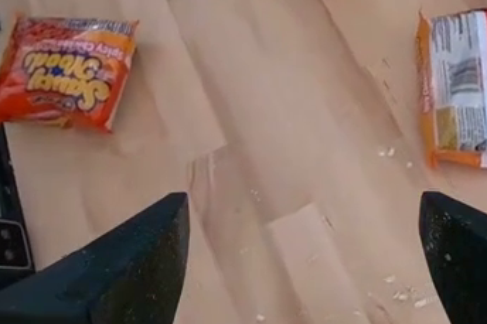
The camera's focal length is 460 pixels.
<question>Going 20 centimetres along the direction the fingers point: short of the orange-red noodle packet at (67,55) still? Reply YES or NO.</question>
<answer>YES</answer>
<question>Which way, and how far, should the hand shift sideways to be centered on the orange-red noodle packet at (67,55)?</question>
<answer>I'd say 0.191 metres left.</answer>
